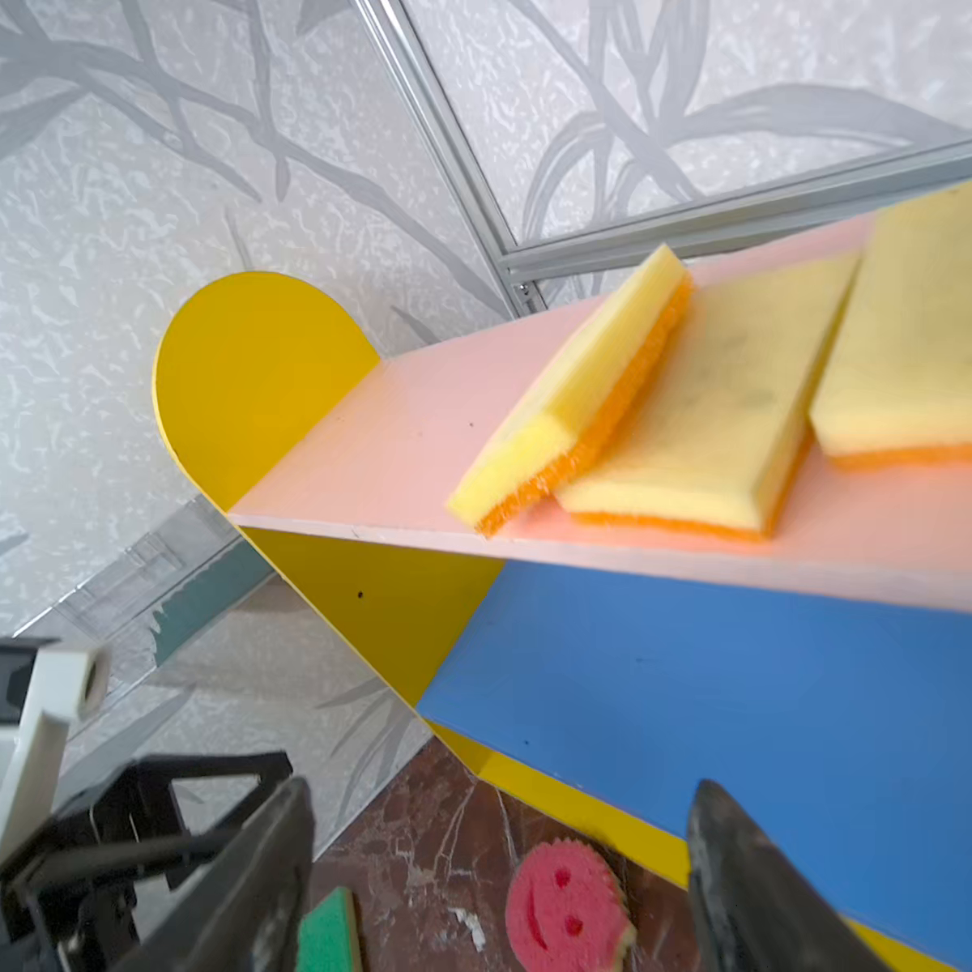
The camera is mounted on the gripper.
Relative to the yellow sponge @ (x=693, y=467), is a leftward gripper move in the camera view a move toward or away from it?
away from
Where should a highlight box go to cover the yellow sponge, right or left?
right
